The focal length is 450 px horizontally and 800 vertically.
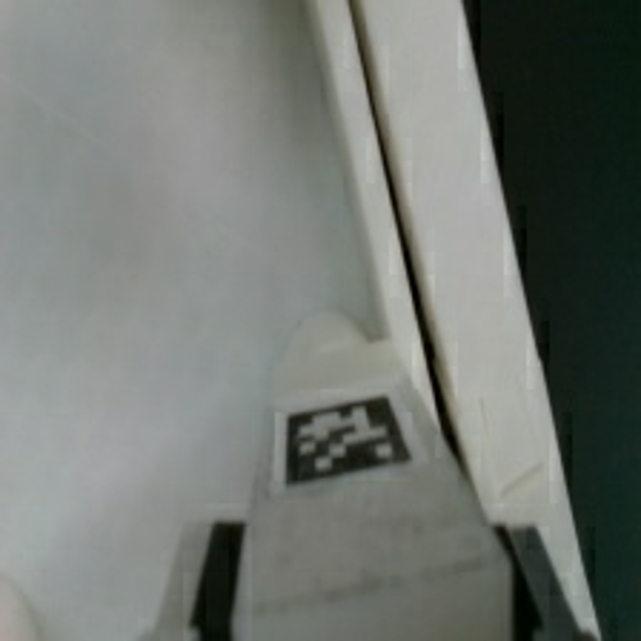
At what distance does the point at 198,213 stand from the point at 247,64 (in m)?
0.028

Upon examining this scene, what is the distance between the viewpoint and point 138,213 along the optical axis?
135 millimetres

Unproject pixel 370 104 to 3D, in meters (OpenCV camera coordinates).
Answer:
(0.011, -0.028, 0.107)

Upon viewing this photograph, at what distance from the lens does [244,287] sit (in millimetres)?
137

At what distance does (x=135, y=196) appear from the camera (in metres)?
0.134

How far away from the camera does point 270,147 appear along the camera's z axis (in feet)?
0.432

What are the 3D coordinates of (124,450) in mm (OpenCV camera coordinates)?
(-64, 24, 145)

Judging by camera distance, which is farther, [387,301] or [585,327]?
[585,327]

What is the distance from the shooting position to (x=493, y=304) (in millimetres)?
112

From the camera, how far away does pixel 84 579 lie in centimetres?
15.1

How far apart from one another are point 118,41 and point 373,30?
7.4 cm

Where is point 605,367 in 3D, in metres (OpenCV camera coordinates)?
(0.087, 0.009, 0.140)

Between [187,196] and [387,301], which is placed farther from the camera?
[187,196]

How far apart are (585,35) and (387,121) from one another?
6.5cm

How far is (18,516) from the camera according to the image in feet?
0.487

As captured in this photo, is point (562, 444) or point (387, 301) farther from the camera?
point (562, 444)

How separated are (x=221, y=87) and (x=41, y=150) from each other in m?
0.054

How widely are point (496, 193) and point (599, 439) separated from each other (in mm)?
69

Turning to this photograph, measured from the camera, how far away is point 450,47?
10.3 cm

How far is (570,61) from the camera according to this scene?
0.129 m

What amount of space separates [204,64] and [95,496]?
85 millimetres
